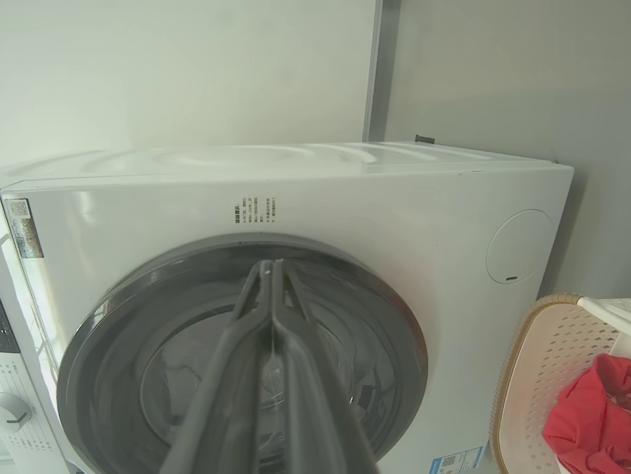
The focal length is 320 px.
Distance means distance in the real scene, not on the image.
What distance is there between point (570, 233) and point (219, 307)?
1.617 ft

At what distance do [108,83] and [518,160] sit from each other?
0.86m

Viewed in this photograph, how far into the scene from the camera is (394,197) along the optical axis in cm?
40.1

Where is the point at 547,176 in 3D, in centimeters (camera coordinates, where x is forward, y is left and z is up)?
(43.7, -29.3, 7.5)

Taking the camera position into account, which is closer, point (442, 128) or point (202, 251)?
point (202, 251)

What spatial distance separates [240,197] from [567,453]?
0.48 metres

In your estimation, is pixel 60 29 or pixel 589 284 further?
pixel 60 29

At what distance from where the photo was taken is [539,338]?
1.299ft

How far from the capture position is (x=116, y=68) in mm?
744

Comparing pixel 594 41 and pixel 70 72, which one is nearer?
pixel 594 41

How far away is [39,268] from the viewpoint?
0.33 m

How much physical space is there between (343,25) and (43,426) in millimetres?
1021

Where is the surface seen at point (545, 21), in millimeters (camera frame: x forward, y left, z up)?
(515, -339, 318)

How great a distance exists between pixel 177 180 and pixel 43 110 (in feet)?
2.19

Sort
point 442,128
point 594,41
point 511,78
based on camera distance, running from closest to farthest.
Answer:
point 594,41 < point 511,78 < point 442,128

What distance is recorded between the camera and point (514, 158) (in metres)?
0.52

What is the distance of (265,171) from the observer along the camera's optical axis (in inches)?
15.66

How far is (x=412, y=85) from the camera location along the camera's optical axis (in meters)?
0.85

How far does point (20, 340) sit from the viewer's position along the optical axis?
38.2cm

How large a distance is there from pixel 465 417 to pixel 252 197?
0.52m

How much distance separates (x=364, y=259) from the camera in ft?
1.35

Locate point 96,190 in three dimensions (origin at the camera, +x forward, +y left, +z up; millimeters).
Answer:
(324, 227, 49)

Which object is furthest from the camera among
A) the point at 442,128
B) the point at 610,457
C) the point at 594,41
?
the point at 442,128
